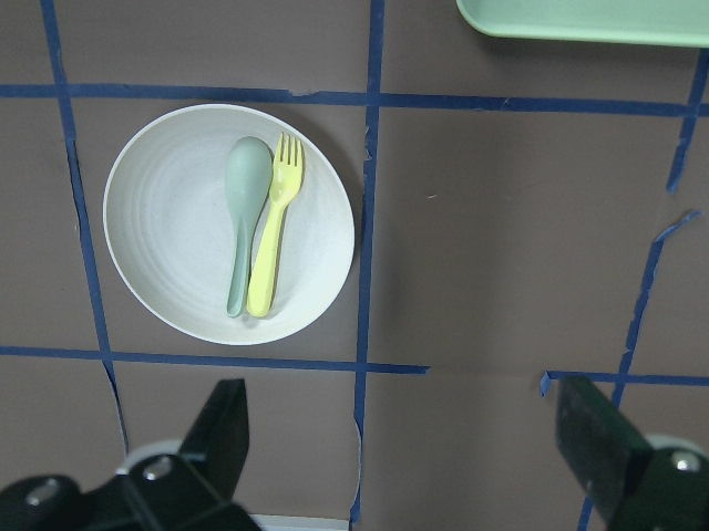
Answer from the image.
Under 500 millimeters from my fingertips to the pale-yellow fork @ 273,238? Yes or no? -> yes
